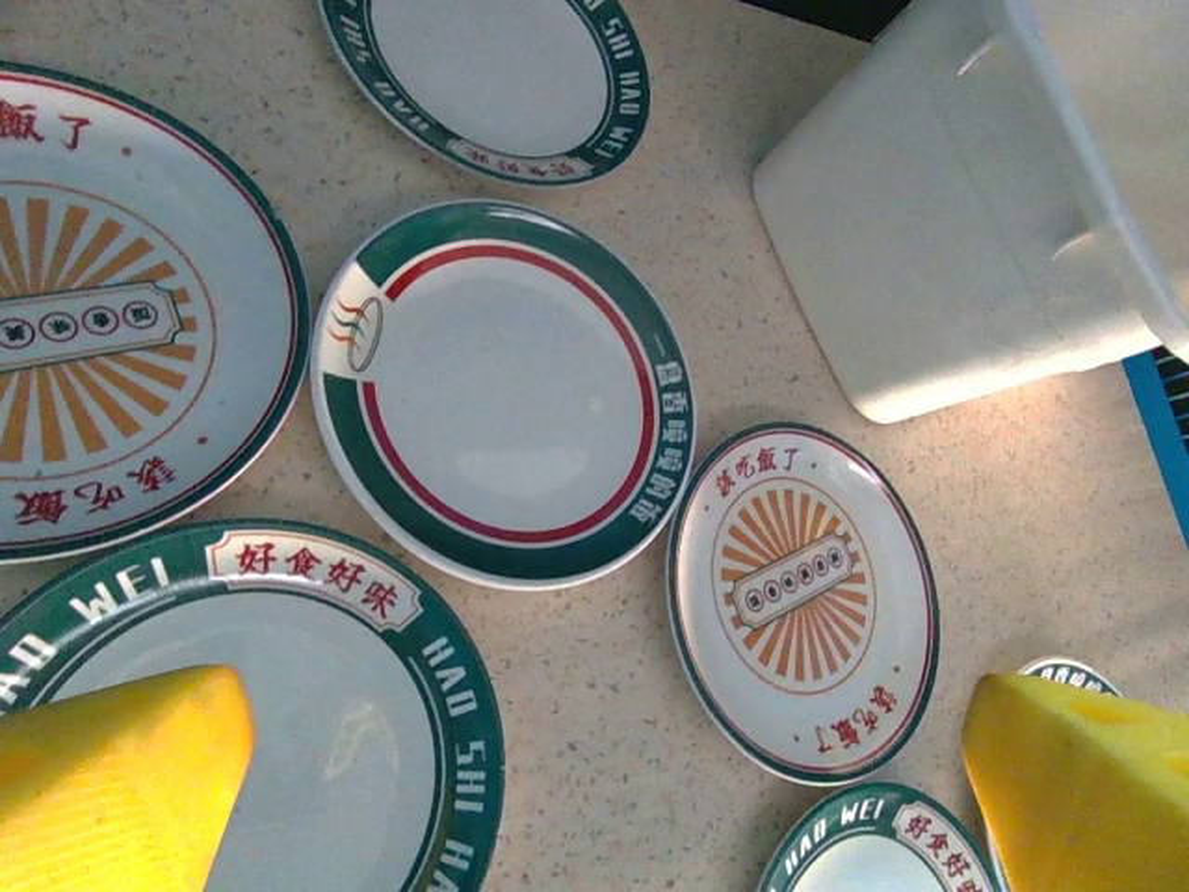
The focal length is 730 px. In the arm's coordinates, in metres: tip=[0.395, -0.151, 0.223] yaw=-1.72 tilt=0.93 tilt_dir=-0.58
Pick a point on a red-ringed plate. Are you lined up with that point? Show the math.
Red-ringed plate: pixel (498, 391)
Spot straight below the gripper: (331, 704)
Offset right in the image ≈ 0.056 m
Offset up in the image ≈ 0.137 m
Image right, in the arm's axes = (cos(yaw), sin(yaw)) = (cos(-1.72), sin(-1.72)) = (-0.149, -0.989)
Image up, in the arm's axes = (-sin(yaw), cos(yaw)) = (0.989, -0.149)
Move = offset right × image right + offset up × image up = 0.056 × (-0.149, -0.989) + 0.137 × (0.989, -0.149) = (0.127, -0.076) m
New position = tip + move = (0.395, -0.151) + (0.127, -0.076) = (0.522, -0.227) m
Distance to move = √(0.127² + (-0.076)²) = 0.148 m
Lined up (within 0.02 m)? 0.148 ≥ 0.02, so no
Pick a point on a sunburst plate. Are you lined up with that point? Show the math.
Sunburst plate: pixel (803, 599)
Spot straight below the gripper: (331, 704)
Offset right in the image ≈ 0.233 m
Offset up in the image ≈ 0.056 m
Image right, in the arm's axes = (cos(yaw), sin(yaw)) = (cos(-1.72), sin(-1.72)) = (-0.149, -0.989)
Image up, in the arm's axes = (-sin(yaw), cos(yaw)) = (0.989, -0.149)
Move = offset right × image right + offset up × image up = 0.233 × (-0.149, -0.989) + 0.056 × (0.989, -0.149) = (0.021, -0.239) m
New position = tip + move = (0.395, -0.151) + (0.021, -0.239) = (0.416, -0.390) m
Distance to move = √(0.021² + (-0.239)²) = 0.240 m
Lined up (within 0.02 m)? 0.240 ≥ 0.02, so no
